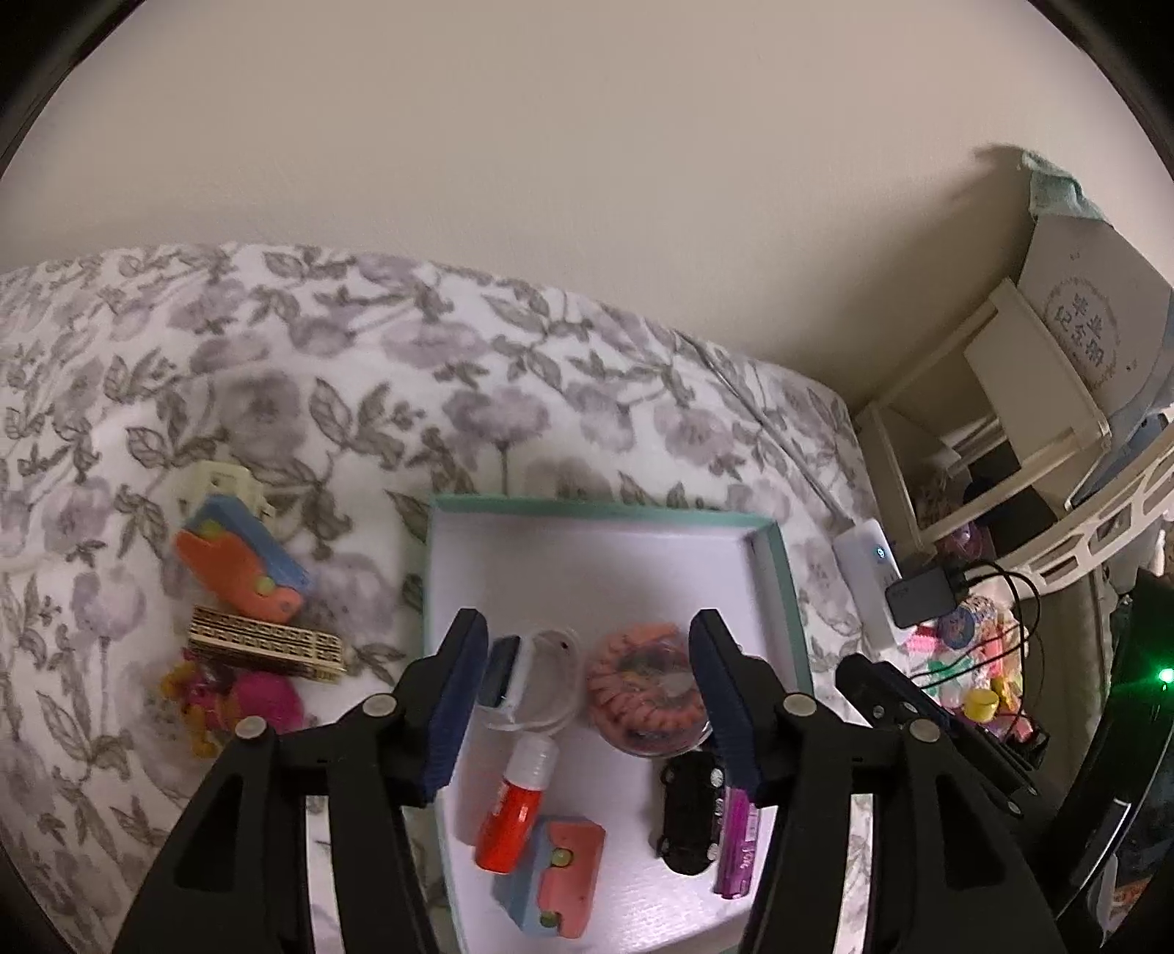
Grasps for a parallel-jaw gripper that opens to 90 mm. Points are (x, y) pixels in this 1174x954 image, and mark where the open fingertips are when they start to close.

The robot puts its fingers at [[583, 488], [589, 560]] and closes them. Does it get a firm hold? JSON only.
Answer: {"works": true}

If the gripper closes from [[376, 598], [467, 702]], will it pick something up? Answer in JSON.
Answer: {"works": false, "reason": "slips"}

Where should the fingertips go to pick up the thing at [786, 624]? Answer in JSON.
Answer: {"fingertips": [[602, 558], [641, 495]]}

